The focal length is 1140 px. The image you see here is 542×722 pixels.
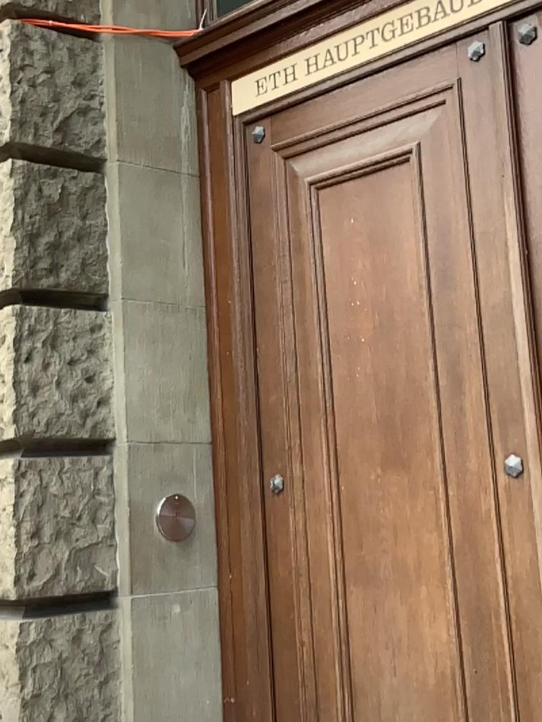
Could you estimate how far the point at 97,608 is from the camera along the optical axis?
384 centimetres

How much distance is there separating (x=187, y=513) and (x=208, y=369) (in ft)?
1.72

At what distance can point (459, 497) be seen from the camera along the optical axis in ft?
11.2

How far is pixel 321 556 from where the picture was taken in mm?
3791

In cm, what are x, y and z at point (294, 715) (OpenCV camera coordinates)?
(8, 117, 382)

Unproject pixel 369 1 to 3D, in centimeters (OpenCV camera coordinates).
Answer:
(32, -119, 373)

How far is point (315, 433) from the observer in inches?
151

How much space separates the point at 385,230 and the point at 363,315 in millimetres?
286

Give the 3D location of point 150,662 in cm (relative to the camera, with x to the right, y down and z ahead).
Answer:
(-41, 102, 390)

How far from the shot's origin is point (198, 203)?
4269 millimetres

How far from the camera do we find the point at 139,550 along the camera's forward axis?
3.93 m

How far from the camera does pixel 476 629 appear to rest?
3357 millimetres

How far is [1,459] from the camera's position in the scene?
3.81m

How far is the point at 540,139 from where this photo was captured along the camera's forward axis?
330cm
